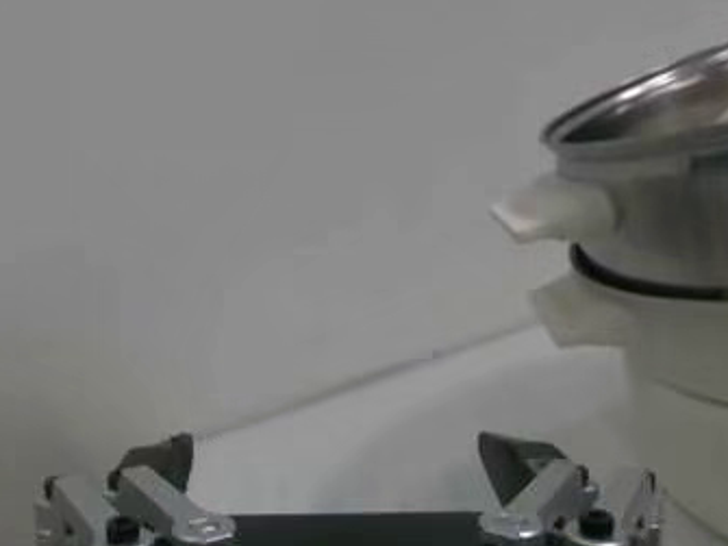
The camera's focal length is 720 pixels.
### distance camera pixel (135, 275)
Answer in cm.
Looks like 70.1 cm.

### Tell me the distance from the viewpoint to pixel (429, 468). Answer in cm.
Roughly 56.2 cm.

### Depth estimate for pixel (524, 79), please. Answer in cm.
About 69.5 cm.

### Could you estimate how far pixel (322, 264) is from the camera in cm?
The depth is 72.2 cm.

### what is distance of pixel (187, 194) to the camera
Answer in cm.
Roughly 68.6 cm.

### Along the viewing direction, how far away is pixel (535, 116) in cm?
The depth is 70.7 cm.

